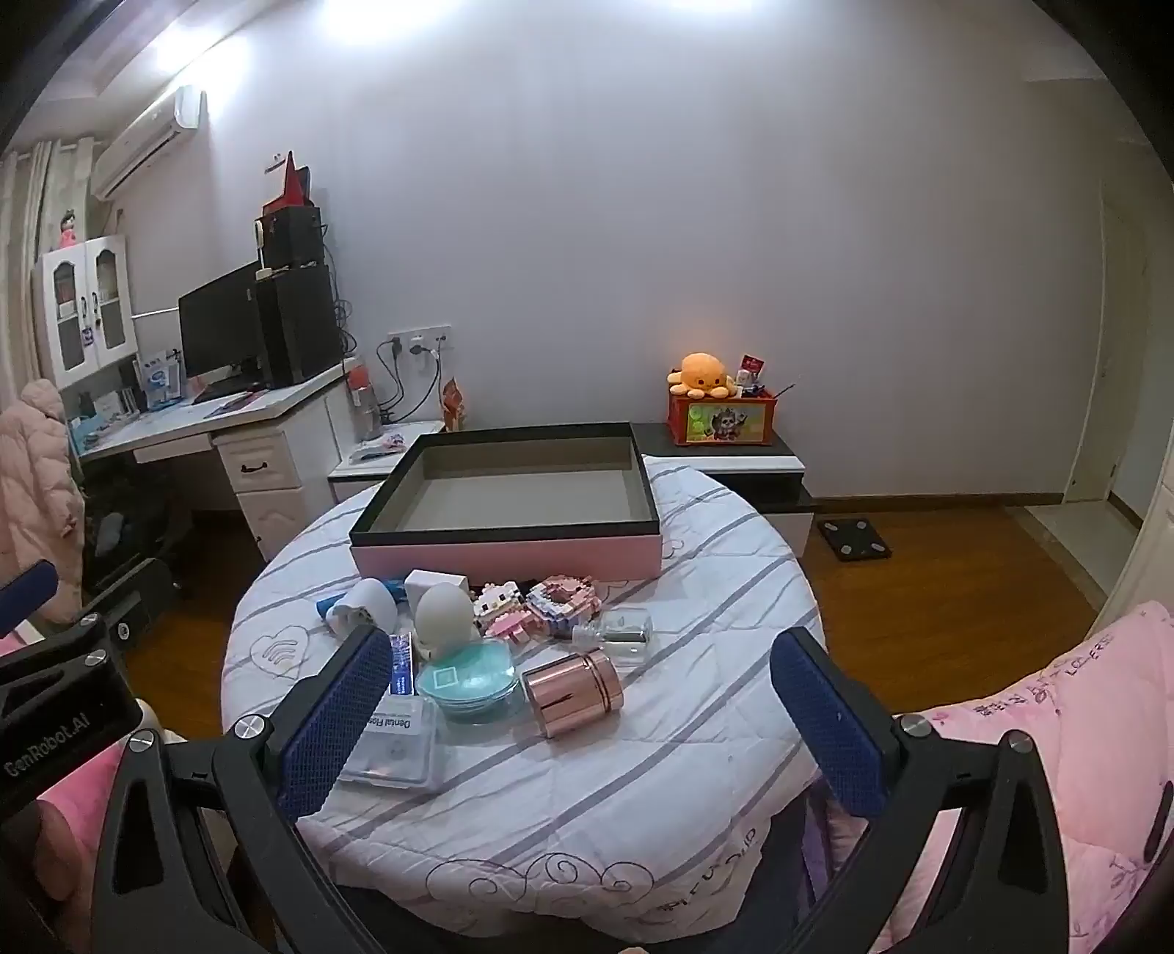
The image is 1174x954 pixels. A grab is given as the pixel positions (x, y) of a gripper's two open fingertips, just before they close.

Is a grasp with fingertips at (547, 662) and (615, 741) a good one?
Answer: Yes

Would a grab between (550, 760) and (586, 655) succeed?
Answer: Yes

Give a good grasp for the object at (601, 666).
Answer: [[519, 711], [629, 702]]

